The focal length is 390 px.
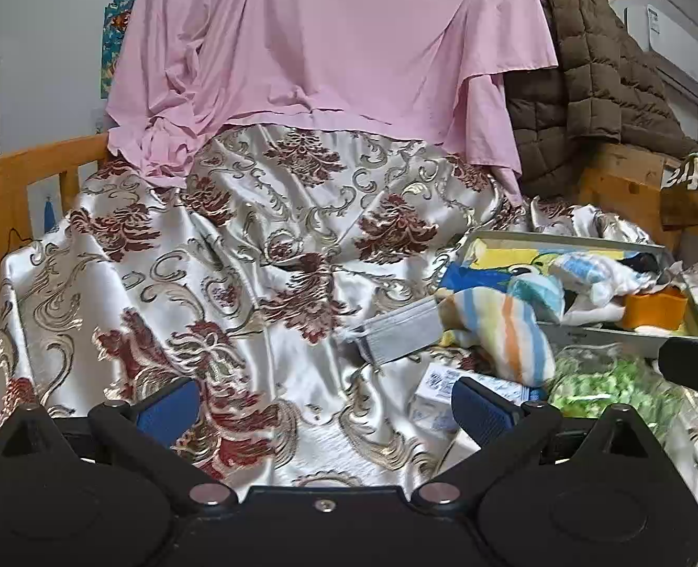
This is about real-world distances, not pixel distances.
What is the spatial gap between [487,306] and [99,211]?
537 millimetres

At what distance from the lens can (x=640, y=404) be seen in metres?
0.250

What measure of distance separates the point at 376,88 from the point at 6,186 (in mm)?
945

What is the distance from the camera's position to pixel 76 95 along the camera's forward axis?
926 millimetres

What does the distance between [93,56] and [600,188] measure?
57.67 inches

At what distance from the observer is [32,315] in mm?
236

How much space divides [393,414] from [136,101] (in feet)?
3.504

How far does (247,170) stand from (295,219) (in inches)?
6.60

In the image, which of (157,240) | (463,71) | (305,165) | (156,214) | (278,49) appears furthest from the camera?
(278,49)

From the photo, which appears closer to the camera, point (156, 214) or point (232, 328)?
point (232, 328)

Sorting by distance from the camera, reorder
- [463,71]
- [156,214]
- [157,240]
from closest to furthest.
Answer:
[157,240], [156,214], [463,71]

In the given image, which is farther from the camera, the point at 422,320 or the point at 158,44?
the point at 158,44

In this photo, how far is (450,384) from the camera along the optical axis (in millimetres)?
323

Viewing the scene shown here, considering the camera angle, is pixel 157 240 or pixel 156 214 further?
pixel 156 214

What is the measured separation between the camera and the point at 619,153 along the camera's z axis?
2.287 feet

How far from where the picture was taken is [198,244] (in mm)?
458

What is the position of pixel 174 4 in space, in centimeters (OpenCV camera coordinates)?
(-49.1, -81.6, 84.1)

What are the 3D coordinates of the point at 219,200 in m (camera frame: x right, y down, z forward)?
(-0.207, -0.134, 0.597)

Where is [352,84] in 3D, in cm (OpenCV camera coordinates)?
(1.5, -55.2, 99.3)

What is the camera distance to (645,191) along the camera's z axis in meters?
0.604

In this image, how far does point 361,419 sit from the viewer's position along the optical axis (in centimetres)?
28.4

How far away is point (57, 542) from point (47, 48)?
1.489 meters

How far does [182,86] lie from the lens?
0.923 metres
